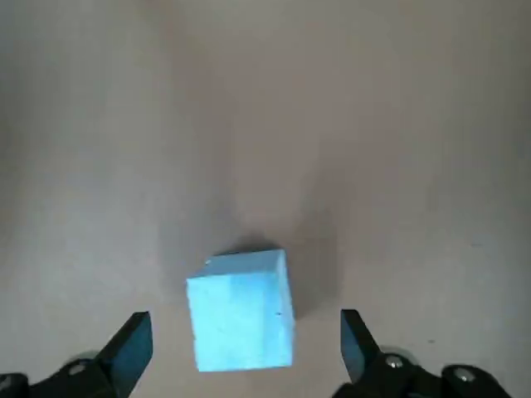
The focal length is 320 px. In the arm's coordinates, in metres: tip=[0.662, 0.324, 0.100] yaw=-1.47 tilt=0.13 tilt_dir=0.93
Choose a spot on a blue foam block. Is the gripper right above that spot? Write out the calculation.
Blue foam block: at (241, 319)
Where the gripper would land: (258, 289)
Gap right in the picture ~ -0.011 m
Gap up in the picture ~ -0.019 m
Picture right, in the arm's axes = (cos(yaw), sin(yaw)) = (cos(-1.47), sin(-1.47)) = (0.101, -0.995)
Picture up, in the arm's axes = (-sin(yaw), cos(yaw)) = (0.995, 0.101)
Move = gap right * picture right + gap up * picture up = -0.011 * (0.101, -0.995) + (-0.019) * (0.995, 0.101) = (-0.020, 0.009) m
Goal = tip + move = (0.662, 0.324) + (-0.020, 0.009) = (0.642, 0.333) m
Distance to move = sqrt((-0.020)**2 + 0.009**2) = 0.022 m
Lined up (within 0.02 m)? 0.022 >= 0.02, so no
